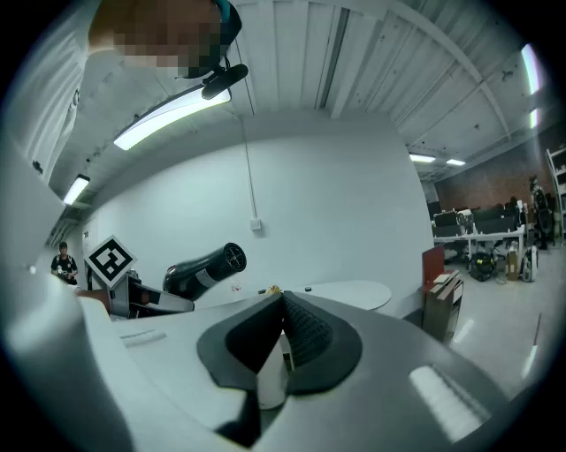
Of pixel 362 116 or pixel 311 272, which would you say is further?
pixel 362 116

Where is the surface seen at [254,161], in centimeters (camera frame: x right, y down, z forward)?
(-27.8, -60.4, 118.5)

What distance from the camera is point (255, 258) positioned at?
42.52 inches

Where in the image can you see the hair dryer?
(202, 269)

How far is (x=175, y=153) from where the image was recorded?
1.253m

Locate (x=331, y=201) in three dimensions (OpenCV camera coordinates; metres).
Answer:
(0.415, -0.200, 1.121)

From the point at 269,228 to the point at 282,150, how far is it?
75.9cm

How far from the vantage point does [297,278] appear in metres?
1.053

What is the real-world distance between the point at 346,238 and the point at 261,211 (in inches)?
30.09

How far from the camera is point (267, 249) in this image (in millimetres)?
1086

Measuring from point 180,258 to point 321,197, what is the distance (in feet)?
4.762

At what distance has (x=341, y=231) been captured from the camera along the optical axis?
1.089 m

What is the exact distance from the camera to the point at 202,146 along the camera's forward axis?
123.8cm

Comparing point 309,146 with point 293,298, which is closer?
point 293,298

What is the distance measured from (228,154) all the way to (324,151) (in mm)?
951

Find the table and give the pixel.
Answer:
[354,292]

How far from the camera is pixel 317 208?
1116mm

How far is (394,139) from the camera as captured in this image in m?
1.203

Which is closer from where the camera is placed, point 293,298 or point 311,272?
point 293,298
